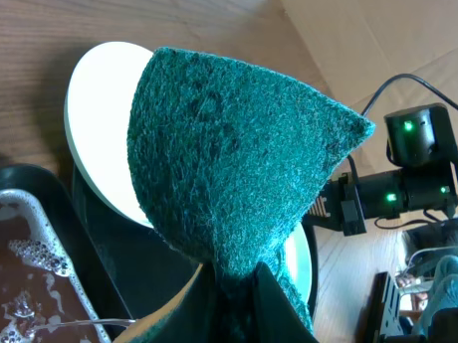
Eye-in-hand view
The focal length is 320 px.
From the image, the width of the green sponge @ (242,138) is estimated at 2.3 in.
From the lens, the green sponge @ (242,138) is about 3.4 in away.
